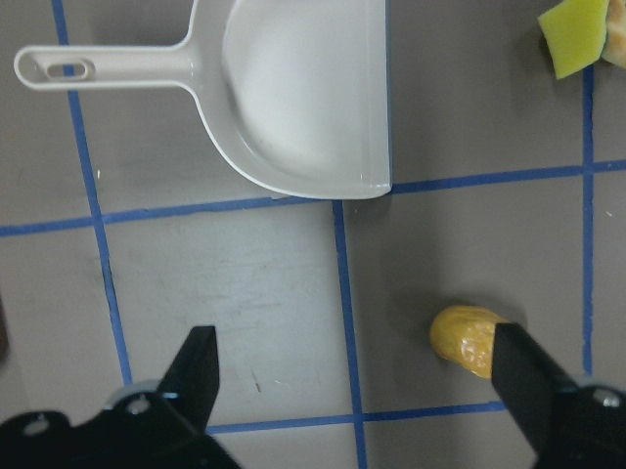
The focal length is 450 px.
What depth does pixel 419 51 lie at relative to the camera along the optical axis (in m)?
0.43

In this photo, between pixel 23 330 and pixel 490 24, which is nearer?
pixel 490 24

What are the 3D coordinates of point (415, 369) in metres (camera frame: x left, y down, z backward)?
(-0.100, 0.139, -0.460)

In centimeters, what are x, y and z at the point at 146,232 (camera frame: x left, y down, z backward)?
(17.2, -0.1, -45.5)

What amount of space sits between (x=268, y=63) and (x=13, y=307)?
1.181ft

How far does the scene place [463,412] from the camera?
0.46 metres

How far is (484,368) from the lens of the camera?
0.41 metres

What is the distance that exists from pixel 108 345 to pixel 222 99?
0.28 metres

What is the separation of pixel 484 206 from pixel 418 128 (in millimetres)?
101

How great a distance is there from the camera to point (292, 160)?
415mm

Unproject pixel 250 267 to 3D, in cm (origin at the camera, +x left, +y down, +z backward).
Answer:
(6.7, 3.4, -45.5)

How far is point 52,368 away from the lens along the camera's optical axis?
0.47 metres

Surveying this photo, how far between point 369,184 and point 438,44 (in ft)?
0.50

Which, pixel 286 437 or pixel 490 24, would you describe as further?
pixel 286 437

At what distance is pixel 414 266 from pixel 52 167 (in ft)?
1.23

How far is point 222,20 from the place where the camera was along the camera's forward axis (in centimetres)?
38.0

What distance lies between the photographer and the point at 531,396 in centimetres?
11.6

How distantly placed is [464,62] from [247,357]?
362 millimetres

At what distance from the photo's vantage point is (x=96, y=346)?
1.537 ft

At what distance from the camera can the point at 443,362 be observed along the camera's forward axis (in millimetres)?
459
